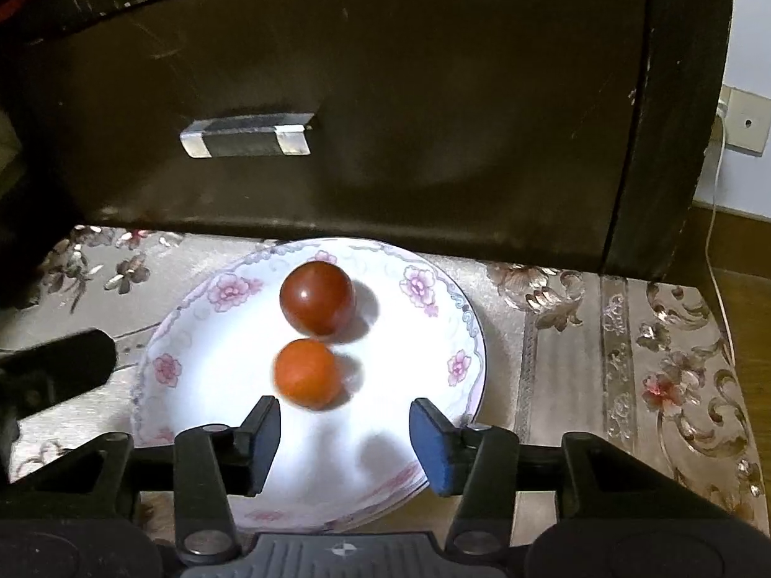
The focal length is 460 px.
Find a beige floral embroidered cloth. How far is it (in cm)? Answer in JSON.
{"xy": [617, 358], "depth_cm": 22.4}
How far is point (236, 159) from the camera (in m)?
0.30
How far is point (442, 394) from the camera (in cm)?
21.5
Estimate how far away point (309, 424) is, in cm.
22.6
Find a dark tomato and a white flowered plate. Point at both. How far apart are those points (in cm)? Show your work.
Dark tomato: at (317, 291), depth ≈ 24.0 cm
White flowered plate: at (345, 465), depth ≈ 20.6 cm
Difference across the image ≈ 8.3 cm
Depth difference = 24.0 − 20.6 = 3.4 cm
Straight-line distance = √(difference across the image² + depth difference²) = √(8.3² + 3.4²) = 9.0 cm
